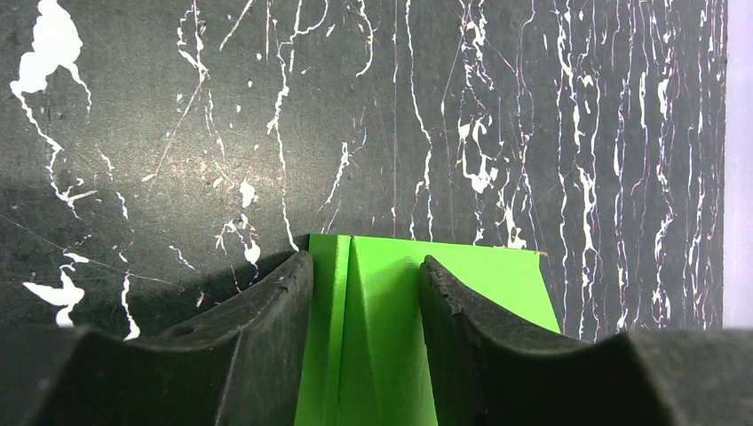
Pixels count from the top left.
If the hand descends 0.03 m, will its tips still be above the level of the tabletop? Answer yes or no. no
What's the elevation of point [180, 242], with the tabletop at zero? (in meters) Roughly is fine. 0.00 m
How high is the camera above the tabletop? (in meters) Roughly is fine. 0.14 m
